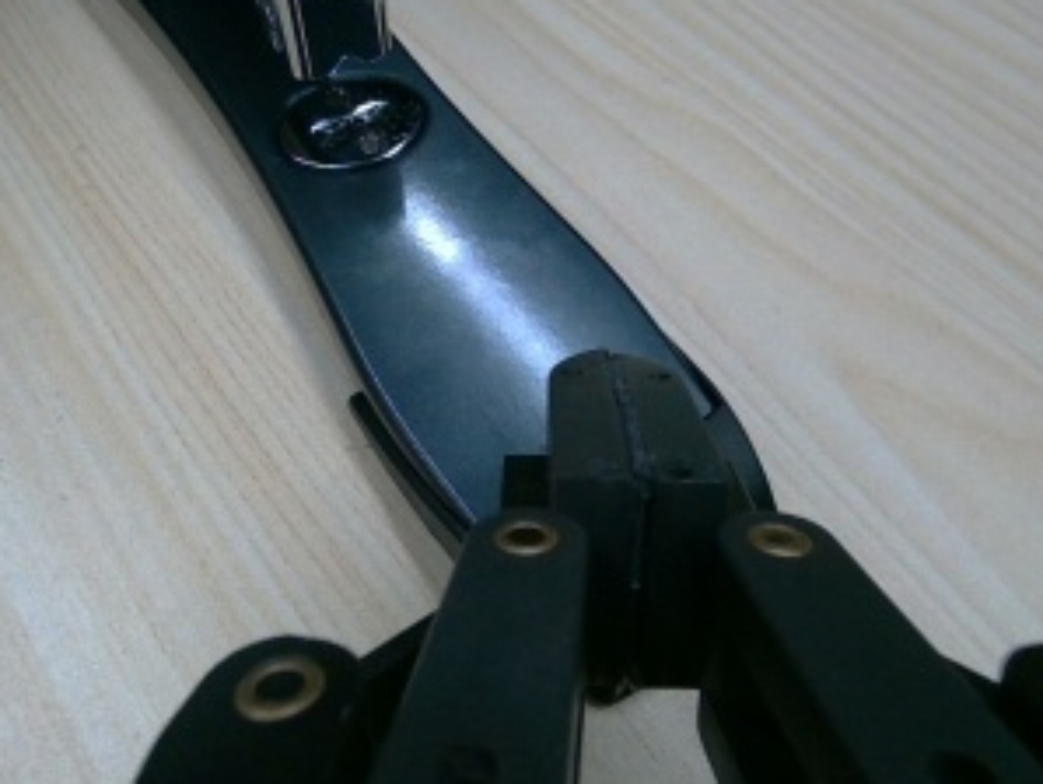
Prompt: depth from camera for the screw
I need it in m.
Response: 0.147

Prompt: Measured side to side, is the screw larger than 0.01 m?
Response: Yes

